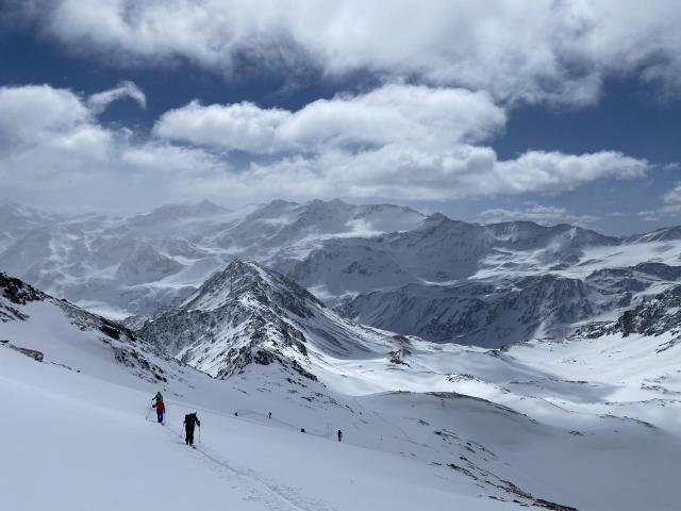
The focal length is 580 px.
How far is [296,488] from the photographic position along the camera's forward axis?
904 inches

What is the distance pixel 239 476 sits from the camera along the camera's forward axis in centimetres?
2272

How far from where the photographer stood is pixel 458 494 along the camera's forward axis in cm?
3372

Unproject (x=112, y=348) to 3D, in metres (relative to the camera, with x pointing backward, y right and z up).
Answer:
(-75.94, -29.82, -12.16)

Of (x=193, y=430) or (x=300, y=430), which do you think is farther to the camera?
(x=300, y=430)

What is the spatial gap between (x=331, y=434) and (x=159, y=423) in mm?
45457

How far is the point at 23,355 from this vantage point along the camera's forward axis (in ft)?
151

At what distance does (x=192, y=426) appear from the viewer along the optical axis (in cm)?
2883

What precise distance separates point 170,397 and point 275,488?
4200 cm

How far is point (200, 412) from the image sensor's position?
44719 millimetres

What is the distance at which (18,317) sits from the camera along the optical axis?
70.7 m

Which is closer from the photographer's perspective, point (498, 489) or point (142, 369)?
point (498, 489)

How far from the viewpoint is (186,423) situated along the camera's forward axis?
1135 inches

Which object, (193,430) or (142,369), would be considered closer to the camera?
(193,430)

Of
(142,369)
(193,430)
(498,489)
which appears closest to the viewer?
(193,430)

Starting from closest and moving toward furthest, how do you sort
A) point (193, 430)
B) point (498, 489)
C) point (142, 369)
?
point (193, 430)
point (498, 489)
point (142, 369)

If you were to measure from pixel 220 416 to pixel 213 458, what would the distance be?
21.8 metres

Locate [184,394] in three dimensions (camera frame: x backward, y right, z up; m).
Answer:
(-71.19, -19.09, -17.01)

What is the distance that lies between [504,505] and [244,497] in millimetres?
20070

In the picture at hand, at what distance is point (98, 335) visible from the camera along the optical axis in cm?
7794

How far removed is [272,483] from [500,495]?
35304 millimetres

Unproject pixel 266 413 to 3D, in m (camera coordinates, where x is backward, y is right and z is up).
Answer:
(-78.00, -9.92, -21.20)

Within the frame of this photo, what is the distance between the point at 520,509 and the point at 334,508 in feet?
56.8
